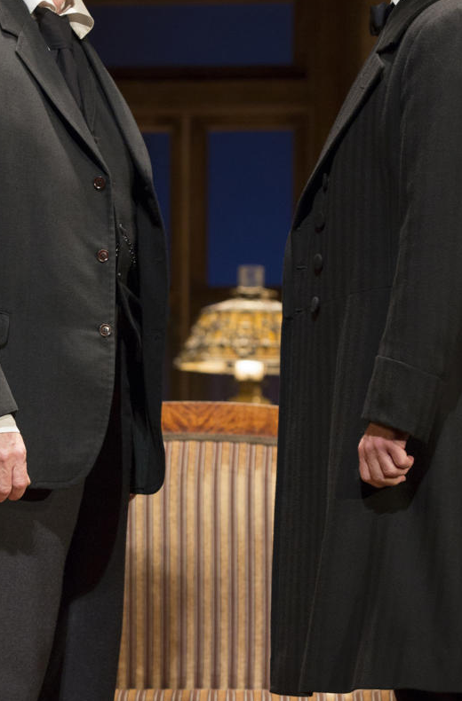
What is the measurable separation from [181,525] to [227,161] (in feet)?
22.6

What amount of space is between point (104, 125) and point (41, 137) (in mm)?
401

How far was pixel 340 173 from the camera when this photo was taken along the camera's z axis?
4.85 meters

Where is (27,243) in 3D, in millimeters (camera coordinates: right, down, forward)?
(-283, -149, 4803)

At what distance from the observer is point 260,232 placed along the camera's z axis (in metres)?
13.1

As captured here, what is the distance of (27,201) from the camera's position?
190 inches

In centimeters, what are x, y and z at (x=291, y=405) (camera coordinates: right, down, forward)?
(9, 8, 498)

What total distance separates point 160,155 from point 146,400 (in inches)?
313

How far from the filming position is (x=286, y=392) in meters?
5.02

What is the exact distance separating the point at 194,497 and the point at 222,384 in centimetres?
639

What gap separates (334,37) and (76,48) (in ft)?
24.1

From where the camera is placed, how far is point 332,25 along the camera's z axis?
493 inches

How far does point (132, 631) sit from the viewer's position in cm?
619

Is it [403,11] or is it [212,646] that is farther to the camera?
[212,646]

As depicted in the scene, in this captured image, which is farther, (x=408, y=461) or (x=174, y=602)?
(x=174, y=602)

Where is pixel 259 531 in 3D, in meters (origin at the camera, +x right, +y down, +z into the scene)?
(0.05, 0.33, 6.28)

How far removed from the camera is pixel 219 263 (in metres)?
13.1

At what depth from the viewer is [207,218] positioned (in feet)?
43.1

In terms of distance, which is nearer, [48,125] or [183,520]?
[48,125]

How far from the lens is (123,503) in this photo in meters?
5.13

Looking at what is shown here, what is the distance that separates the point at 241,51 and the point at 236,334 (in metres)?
2.61
